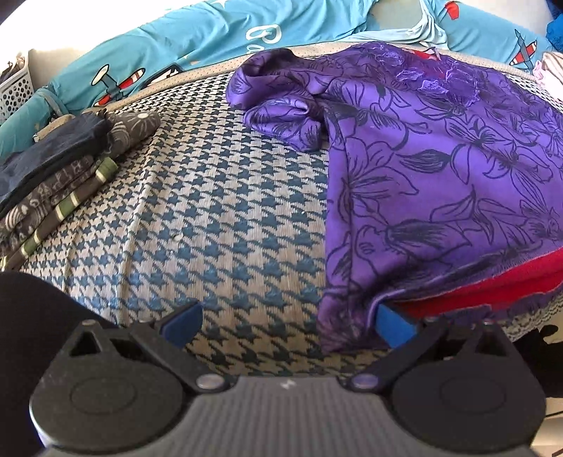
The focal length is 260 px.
Say the depth of pixel (136, 213).
[a] 87 centimeters
[b] 44 centimeters
[c] 23 centimeters
Answer:
[c] 23 centimeters
Work out how far pixel (327, 42) is from the camera's viewpoint.
[a] 20 centimeters
[b] 180 centimeters
[c] 42 centimeters
[d] 87 centimeters
Answer:
[c] 42 centimeters
Is the separation between pixel (135, 56) and the camera under 74 centimeters?
[a] No
[b] Yes
Answer:
[b] Yes
What distance separates pixel (100, 154) from the camera?
[a] 7 centimeters
[b] 17 centimeters
[c] 11 centimeters
[d] 27 centimeters
Answer:
[d] 27 centimeters
I'd like to know the distance between pixel (219, 335) and pixel (136, 213).
[a] 15 centimeters
[b] 26 centimeters
Answer:
[a] 15 centimeters
